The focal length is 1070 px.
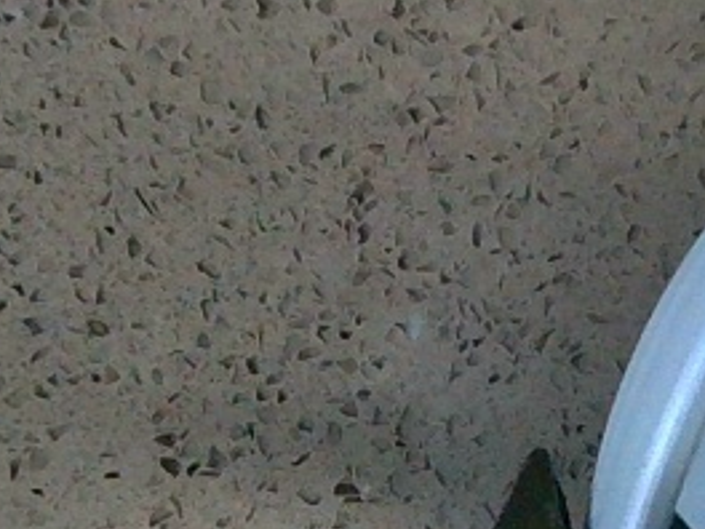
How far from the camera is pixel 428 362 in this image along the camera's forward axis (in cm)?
14.6

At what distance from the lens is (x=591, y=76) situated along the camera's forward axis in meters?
0.153

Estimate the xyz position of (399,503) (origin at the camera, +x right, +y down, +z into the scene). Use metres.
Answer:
(0.007, 0.032, 0.144)

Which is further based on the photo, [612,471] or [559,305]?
[559,305]

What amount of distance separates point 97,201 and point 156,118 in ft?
0.043

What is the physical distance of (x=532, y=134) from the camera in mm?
151

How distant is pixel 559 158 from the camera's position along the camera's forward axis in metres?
0.151

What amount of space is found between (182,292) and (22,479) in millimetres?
30

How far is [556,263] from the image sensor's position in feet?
0.491

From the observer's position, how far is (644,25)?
0.508 ft

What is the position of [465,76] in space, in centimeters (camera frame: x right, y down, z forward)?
(1.6, -2.7, 15.0)

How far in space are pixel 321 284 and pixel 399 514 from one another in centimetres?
3.3

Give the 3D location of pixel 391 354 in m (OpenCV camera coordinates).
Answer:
(0.006, 0.012, 0.145)

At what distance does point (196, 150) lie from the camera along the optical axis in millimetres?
143

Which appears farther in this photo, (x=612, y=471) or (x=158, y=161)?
(x=158, y=161)

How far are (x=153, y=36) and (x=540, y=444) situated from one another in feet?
0.249

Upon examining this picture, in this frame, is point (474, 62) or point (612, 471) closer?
point (612, 471)

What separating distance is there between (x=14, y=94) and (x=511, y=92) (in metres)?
0.066

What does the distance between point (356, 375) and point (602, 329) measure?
36 millimetres

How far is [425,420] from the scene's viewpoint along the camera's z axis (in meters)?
0.145

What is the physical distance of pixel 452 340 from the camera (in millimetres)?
146
